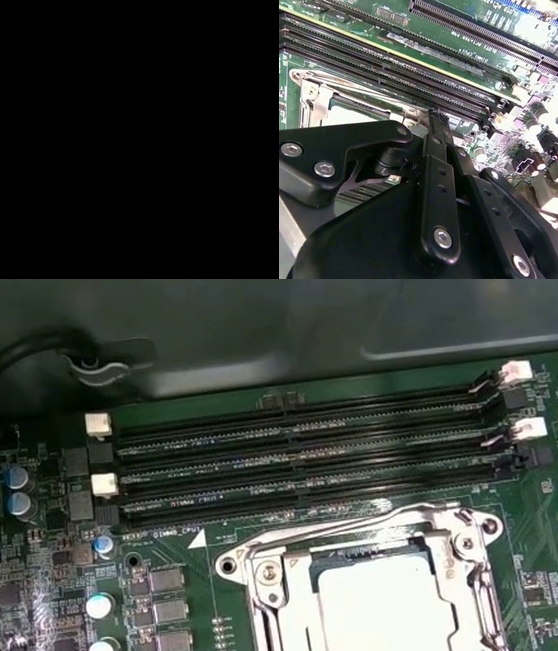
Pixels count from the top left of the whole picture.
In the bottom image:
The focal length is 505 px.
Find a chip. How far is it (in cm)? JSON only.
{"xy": [385, 628], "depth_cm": 16.4}
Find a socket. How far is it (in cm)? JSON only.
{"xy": [243, 569], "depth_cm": 17.2}
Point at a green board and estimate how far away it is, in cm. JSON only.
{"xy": [9, 592], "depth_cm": 16.9}
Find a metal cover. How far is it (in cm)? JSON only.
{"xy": [293, 650], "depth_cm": 16.5}
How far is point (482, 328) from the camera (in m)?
0.170
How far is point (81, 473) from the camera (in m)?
0.172
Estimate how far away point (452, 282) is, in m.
0.140
